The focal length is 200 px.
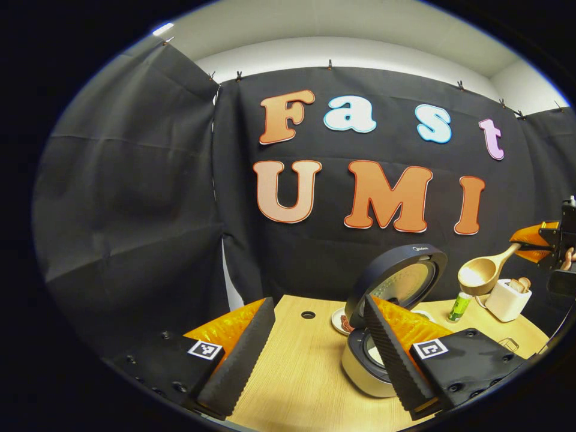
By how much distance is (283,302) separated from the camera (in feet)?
2.553

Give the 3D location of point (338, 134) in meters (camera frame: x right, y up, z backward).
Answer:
(0.203, 0.402, -0.737)

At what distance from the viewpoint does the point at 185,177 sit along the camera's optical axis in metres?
0.754

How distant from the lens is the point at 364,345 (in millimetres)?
282

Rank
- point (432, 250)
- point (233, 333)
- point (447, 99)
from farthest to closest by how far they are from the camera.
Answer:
point (447, 99), point (432, 250), point (233, 333)

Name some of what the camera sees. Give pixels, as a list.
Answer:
- table [297, 384]

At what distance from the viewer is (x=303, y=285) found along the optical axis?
2.973 ft

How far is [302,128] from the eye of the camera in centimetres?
78.3

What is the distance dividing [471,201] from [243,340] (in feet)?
3.219

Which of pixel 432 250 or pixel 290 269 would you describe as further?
pixel 290 269

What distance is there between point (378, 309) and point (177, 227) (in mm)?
787

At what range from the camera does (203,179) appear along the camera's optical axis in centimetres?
87.7

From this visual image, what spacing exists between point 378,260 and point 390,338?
0.786ft

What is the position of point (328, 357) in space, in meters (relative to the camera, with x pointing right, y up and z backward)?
(0.097, -0.466, -0.406)

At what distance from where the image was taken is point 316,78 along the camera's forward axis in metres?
0.743

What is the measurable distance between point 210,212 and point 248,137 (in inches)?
18.25

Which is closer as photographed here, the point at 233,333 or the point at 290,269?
the point at 233,333

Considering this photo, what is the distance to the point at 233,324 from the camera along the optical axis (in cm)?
10.2
